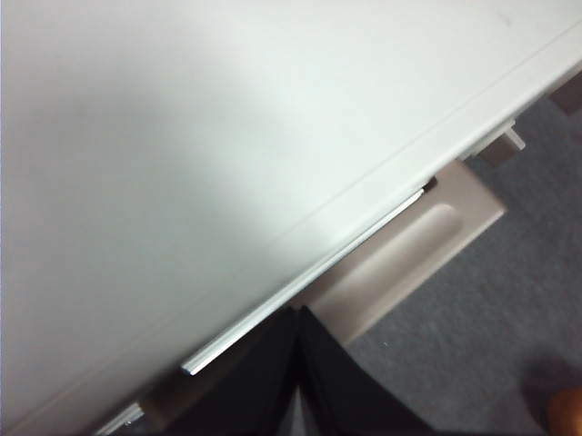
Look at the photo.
I need to line up with the handle at (408, 253). How far sideways? Give it in meters. 0.036 m right, roughly.
Project the fingertip-to-handle at (408, 253) vector onto the approach axis: how long is it? Give it in meters. 0.018 m along the approach axis.
Vertically, in the tool's frame, how far is it from the tool tip's line to the handle at (408, 253)? Give it in meters. About 0.012 m up.
